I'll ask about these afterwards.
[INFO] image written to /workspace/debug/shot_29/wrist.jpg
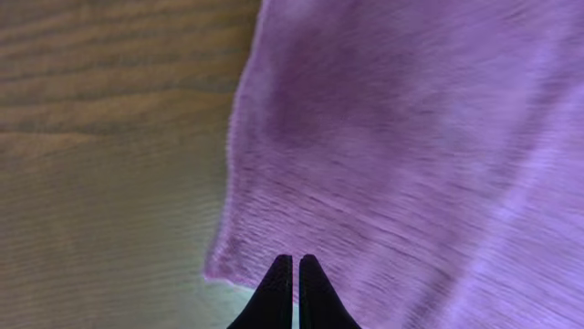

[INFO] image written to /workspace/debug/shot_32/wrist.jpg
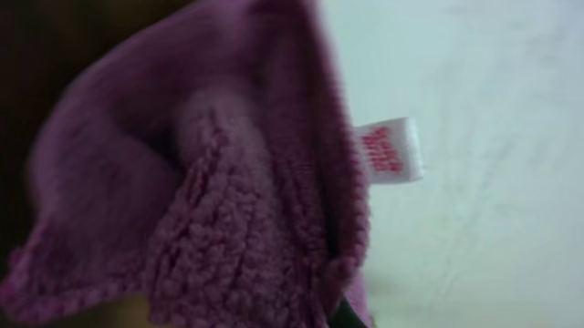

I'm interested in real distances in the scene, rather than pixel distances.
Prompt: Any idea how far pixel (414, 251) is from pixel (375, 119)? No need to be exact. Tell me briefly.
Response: Approximately 10 inches.

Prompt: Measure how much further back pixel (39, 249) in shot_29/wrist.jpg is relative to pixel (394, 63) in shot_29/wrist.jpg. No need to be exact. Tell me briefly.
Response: I'd say 1 inch.

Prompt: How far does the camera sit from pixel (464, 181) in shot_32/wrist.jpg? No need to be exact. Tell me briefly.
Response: Its depth is about 12 inches.

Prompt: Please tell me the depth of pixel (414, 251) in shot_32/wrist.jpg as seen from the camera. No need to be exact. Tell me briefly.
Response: 17 inches or so.

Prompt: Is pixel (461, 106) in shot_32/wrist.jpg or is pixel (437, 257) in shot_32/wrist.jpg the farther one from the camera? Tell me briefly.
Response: Pixel (437, 257) in shot_32/wrist.jpg is deeper.

